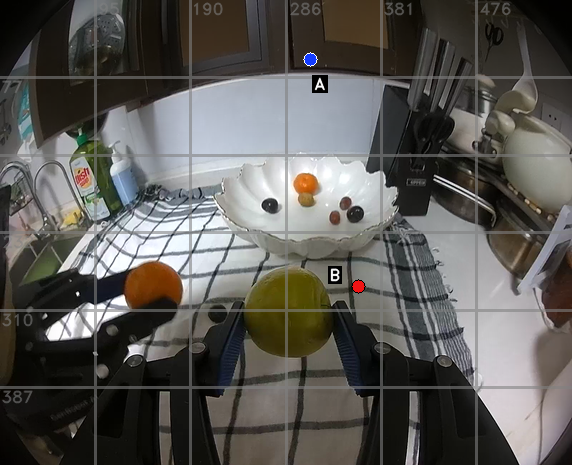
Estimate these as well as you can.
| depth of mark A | 37.5 cm. |
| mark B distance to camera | 25.9 cm. |
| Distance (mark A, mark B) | 49.7 cm. |
